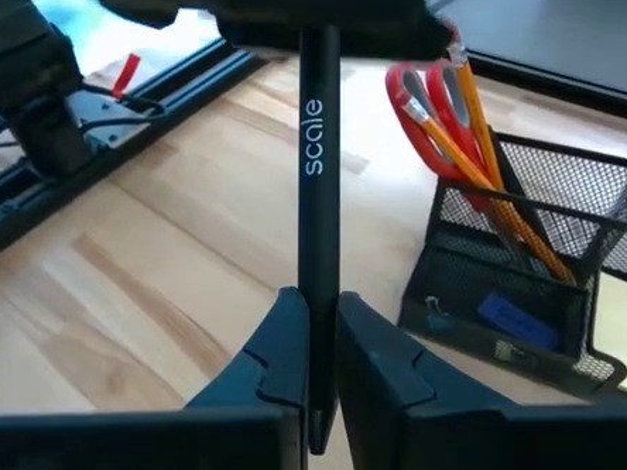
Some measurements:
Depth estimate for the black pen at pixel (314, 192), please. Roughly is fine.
Approximately 0.11 m
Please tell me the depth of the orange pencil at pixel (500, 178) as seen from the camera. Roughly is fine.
Approximately 0.30 m
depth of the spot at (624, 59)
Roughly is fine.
Approximately 2.17 m
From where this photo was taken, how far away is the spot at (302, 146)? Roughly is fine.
Approximately 0.11 m
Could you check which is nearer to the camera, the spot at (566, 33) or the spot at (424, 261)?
The spot at (424, 261)
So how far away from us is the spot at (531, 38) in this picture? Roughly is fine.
Approximately 2.34 m
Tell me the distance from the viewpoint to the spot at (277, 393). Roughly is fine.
Approximately 0.06 m
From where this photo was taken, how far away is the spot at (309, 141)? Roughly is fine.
Approximately 0.11 m
